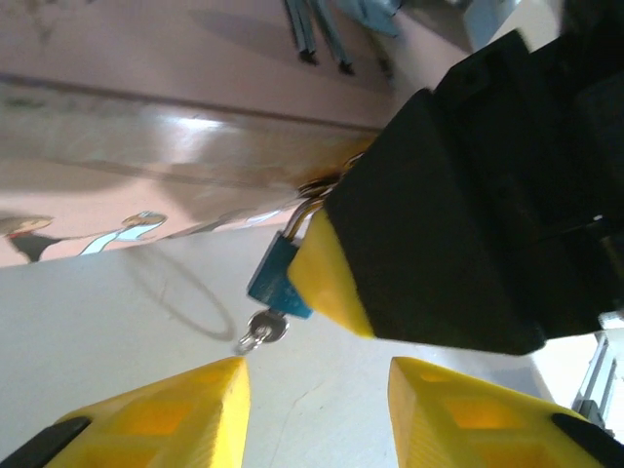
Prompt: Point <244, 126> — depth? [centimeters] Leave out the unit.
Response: 7.3

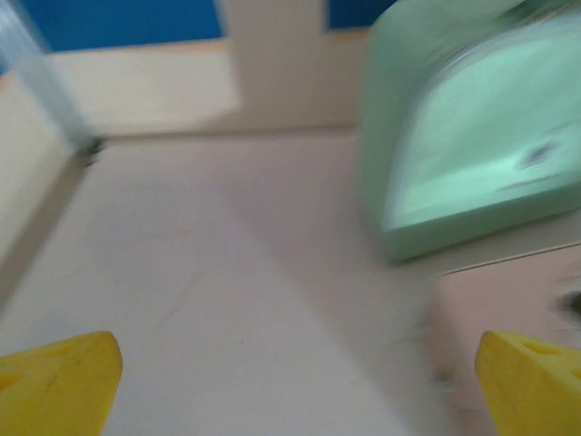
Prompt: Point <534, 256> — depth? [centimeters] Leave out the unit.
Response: 26.8

